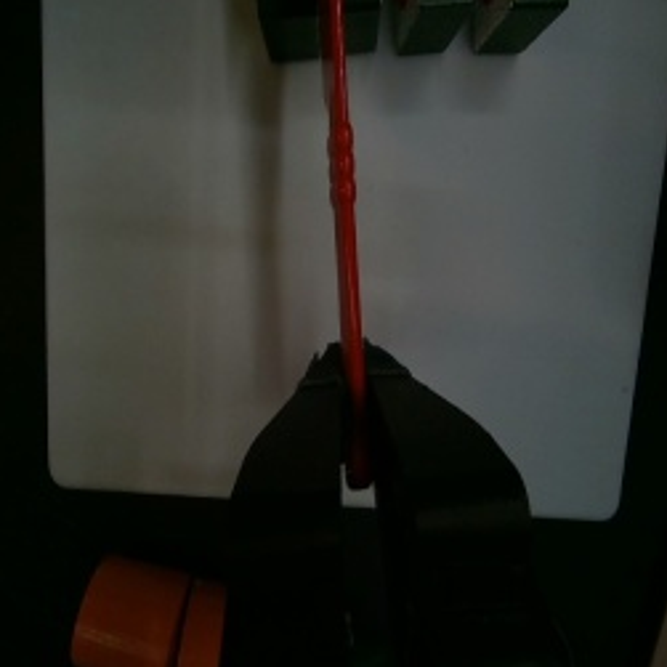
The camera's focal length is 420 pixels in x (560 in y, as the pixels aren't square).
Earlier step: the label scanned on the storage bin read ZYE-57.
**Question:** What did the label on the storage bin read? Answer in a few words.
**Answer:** It read ZYE-57.

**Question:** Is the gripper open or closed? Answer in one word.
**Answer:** Closed

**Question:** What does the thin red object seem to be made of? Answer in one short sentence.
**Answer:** It seems to be made of shiny plastic.

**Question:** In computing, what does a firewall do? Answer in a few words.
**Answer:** Filters network traffic.

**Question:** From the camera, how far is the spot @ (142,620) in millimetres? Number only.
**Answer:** 171

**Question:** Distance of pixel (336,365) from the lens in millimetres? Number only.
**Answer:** 125

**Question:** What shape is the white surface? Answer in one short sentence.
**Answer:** It is roughly rectangular with rounded corners.

